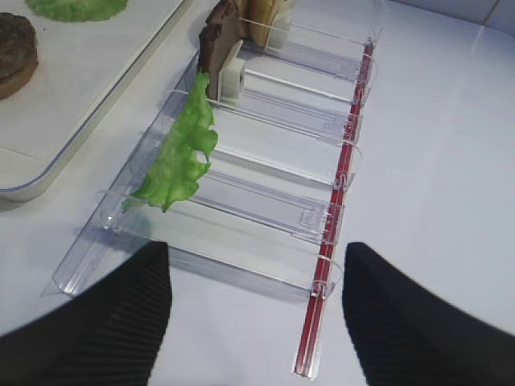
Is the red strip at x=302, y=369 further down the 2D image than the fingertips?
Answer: yes
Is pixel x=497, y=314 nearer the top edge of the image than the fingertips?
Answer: no
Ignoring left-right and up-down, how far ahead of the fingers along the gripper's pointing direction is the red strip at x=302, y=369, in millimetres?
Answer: 93
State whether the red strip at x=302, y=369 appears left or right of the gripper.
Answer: right
